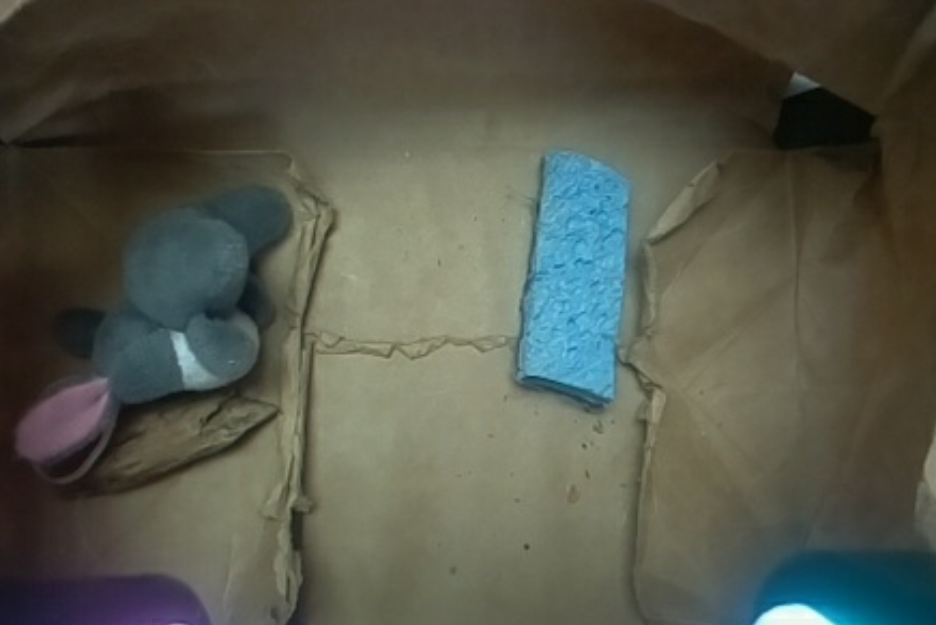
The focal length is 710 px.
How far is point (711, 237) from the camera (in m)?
0.202
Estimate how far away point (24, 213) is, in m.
0.205
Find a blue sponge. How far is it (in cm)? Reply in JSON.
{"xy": [578, 275], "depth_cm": 18.9}
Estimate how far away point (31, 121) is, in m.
0.191
